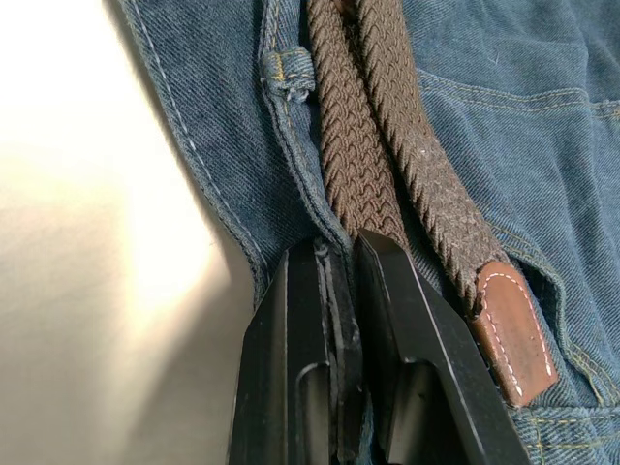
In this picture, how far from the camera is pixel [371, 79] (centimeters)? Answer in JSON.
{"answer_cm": 10}

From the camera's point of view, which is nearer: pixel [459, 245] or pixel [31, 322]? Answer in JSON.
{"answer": "pixel [31, 322]"}

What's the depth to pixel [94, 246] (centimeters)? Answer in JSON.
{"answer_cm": 8}

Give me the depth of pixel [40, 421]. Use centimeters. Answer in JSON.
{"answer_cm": 7}

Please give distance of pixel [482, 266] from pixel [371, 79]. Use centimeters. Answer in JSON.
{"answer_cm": 6}

